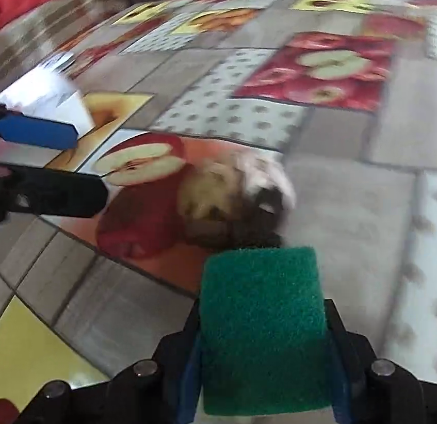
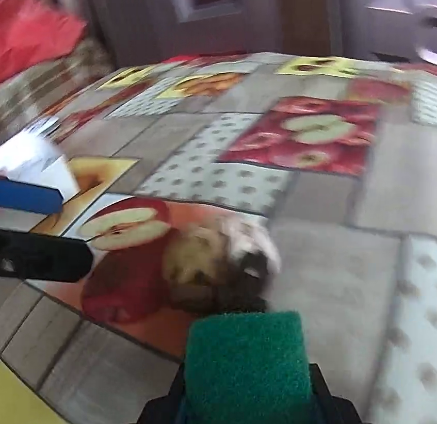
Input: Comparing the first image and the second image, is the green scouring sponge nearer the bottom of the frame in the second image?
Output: yes
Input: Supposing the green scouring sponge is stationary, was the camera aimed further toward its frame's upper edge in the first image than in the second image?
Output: no
